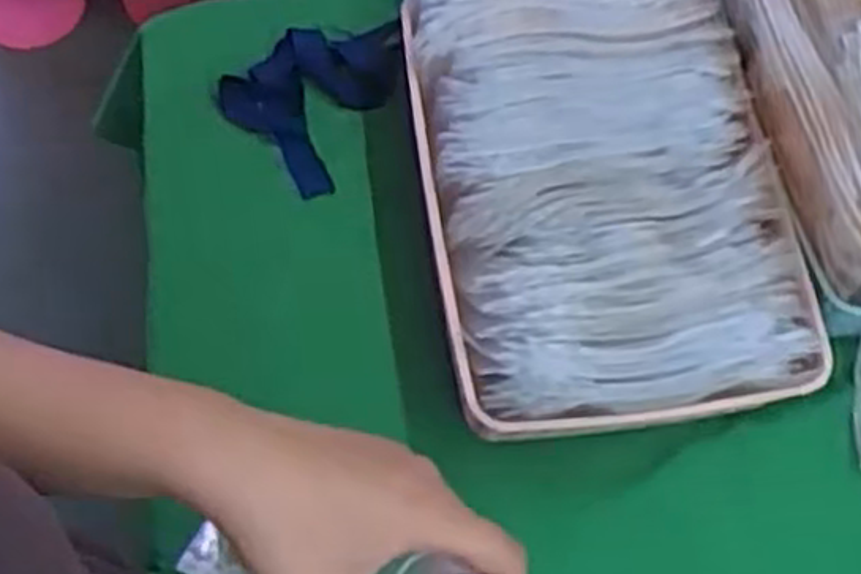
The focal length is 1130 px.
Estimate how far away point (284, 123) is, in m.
0.822
